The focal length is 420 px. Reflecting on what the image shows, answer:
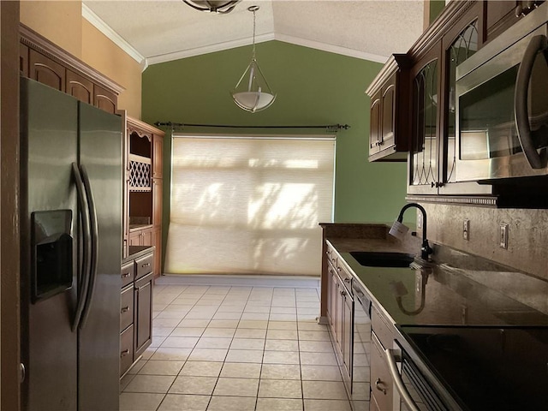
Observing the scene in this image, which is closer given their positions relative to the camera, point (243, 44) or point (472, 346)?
point (472, 346)

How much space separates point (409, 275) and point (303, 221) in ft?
12.2

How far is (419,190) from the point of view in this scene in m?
2.48

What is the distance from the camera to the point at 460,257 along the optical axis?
94.2 inches

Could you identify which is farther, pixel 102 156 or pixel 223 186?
pixel 223 186

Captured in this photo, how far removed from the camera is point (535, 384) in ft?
3.29

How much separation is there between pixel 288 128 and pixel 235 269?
2.18 metres

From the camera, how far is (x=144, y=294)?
323cm

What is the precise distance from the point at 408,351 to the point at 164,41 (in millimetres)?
5262

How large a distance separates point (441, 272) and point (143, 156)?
14.6 feet

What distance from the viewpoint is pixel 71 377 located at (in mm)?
1770

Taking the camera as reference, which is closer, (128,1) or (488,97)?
(488,97)

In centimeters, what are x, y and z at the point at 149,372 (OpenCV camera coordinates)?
(-93, 124, 315)

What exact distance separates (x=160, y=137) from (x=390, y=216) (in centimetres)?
348

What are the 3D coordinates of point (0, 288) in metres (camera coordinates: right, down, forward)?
(-0.72, 0.22, 1.11)

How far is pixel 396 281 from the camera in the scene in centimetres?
221

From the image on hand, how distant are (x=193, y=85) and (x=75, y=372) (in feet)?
16.3

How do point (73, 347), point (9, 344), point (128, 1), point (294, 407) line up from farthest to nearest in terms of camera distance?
point (128, 1) > point (294, 407) > point (73, 347) > point (9, 344)

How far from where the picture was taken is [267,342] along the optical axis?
382 centimetres

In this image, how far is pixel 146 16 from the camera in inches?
182

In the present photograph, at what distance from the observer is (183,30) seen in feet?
17.1

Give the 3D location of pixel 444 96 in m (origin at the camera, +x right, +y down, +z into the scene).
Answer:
(0.84, -0.54, 2.07)

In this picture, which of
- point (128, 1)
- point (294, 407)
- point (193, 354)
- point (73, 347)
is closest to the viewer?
point (73, 347)
